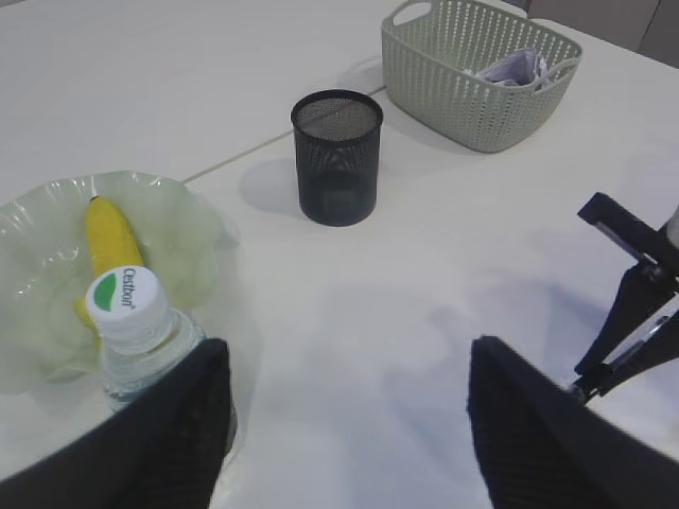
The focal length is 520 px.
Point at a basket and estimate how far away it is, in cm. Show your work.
Position in the image: (456, 101)
Edge pixels: (382, 23), (553, 111)
Size in pixels = √((553 - 382)² + (111 - 23)²) = 192 px
Real size ≈ 22.5 cm
Depth = focal length · real size / size in pixels = 520 · 22.5 / 192 = 60.9 cm
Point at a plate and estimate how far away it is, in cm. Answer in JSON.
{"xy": [202, 217], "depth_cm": 45.0}
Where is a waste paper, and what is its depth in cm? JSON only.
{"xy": [515, 67], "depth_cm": 60.3}
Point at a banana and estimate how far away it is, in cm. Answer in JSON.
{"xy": [109, 239], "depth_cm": 44.2}
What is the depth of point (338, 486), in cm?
34.6
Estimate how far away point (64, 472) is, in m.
0.07
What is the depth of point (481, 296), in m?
0.46
